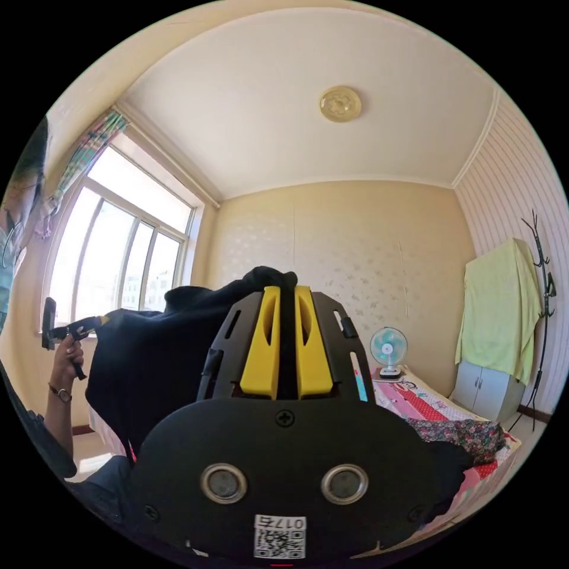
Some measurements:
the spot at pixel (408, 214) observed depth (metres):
1.9
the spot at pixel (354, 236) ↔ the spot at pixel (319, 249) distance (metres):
0.5
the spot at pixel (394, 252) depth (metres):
1.9
